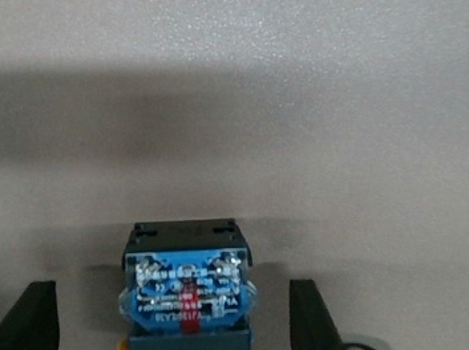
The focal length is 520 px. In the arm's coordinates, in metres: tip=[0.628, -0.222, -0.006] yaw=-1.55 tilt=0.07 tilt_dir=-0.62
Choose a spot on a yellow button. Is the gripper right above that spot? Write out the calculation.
Yellow button: pixel (184, 301)
Going straight down, the gripper lands at: (172, 298)
Gap right in the picture ≈ 0.003 m
Gap up in the picture ≈ 0.011 m
Picture right, in the arm's axes = (cos(yaw), sin(yaw)) = (cos(-1.55), sin(-1.55)) = (0.021, -1.000)
Picture up, in the arm's axes = (-sin(yaw), cos(yaw)) = (1.000, 0.021)
Move = gap right × picture right + gap up × picture up = 0.003 × (0.021, -1.000) + 0.011 × (1.000, 0.021) = (0.011, -0.003) m
New position = tip + move = (0.628, -0.222) + (0.011, -0.003) = (0.639, -0.225) m
Length of the move = √(0.011² + (-0.003)²) = 0.011 m
Lined up (within 0.02 m)? 0.011 < 0.02, so yes
